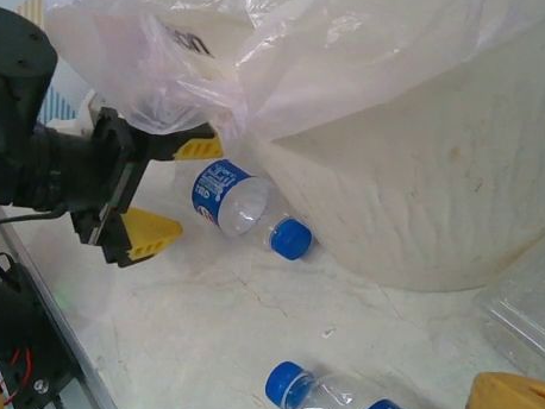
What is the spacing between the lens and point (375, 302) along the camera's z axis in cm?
35.0

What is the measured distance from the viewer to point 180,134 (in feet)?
1.054

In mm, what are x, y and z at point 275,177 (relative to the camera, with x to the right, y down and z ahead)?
(1, -16, 295)

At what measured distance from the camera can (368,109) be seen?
192mm

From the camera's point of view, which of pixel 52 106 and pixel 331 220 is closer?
pixel 331 220

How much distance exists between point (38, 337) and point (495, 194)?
419 mm

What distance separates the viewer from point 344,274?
0.373 m

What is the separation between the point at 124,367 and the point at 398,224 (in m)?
0.271

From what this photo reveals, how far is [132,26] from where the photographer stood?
0.612ft

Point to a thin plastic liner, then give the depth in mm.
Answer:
[268, 35], 127 mm

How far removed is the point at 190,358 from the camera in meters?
0.376

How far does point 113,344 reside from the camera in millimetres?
415

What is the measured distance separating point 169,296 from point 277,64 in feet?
1.091

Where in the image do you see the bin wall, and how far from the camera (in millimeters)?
[446,153], 214 millimeters

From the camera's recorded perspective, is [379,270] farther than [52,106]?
No

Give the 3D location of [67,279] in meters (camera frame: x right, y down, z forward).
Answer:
(-0.226, 0.083, 0.492)

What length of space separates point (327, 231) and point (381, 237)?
4.4 centimetres

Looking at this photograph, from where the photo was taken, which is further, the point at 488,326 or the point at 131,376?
the point at 131,376

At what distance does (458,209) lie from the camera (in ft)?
0.823
